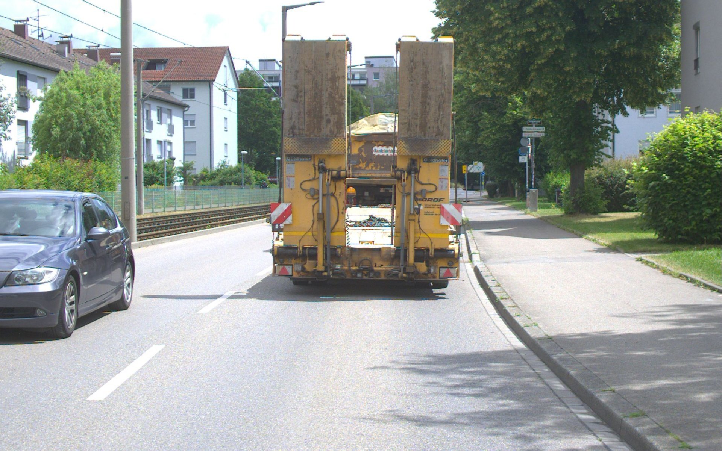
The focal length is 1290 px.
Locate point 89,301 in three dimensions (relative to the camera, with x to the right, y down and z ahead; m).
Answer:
(-2.69, 0.80, 12.89)

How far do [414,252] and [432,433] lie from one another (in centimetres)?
871

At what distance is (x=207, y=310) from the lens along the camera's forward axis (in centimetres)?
1496

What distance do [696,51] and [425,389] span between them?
117ft

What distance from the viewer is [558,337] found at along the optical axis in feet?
39.5

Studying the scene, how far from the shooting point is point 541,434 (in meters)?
8.00

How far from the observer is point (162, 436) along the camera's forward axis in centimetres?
772

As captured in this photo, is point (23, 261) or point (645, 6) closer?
point (23, 261)

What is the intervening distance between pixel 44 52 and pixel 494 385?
7046 centimetres

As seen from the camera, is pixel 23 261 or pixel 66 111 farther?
pixel 66 111

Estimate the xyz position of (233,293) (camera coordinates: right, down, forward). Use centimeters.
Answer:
(-167, 97, 1718)

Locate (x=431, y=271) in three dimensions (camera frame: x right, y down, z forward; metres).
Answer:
(0.95, 0.66, 16.80)

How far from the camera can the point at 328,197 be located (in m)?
16.7

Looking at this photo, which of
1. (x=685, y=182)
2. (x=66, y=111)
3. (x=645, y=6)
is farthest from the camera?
(x=66, y=111)

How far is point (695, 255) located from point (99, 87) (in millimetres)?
53495

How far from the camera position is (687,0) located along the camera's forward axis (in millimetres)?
43615

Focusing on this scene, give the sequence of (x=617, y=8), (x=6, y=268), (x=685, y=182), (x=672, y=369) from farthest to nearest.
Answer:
1. (x=617, y=8)
2. (x=685, y=182)
3. (x=6, y=268)
4. (x=672, y=369)

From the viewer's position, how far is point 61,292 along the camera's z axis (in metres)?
12.4

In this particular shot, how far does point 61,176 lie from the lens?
53.5 m

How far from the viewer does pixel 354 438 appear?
7.76 meters

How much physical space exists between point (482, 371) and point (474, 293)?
7.18 meters

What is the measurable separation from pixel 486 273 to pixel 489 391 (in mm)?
11945

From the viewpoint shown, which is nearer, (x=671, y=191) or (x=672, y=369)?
(x=672, y=369)
